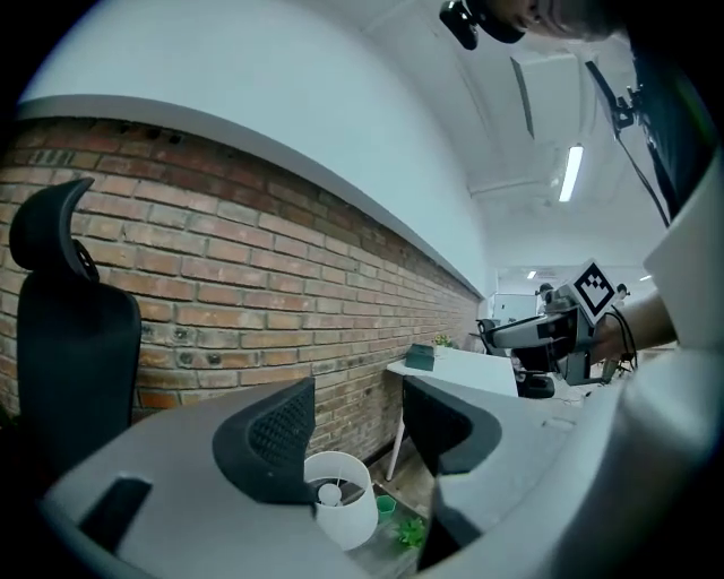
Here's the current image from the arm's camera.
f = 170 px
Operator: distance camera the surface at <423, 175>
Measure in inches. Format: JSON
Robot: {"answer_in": 36.4}
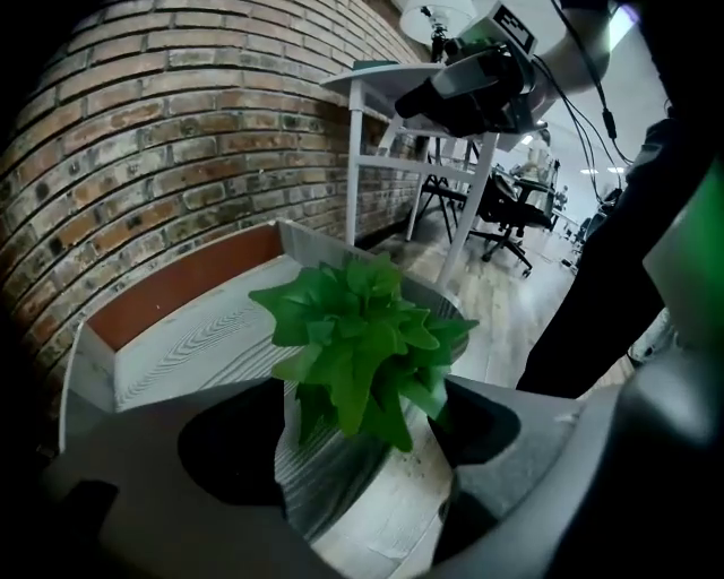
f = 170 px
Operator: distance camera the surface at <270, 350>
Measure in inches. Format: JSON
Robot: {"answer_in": 5.8}
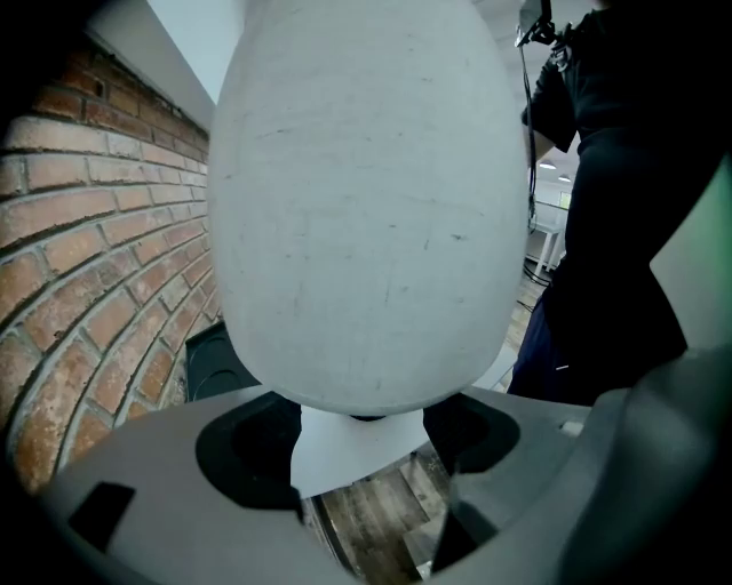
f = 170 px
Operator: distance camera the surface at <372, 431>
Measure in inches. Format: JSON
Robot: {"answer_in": 8.2}
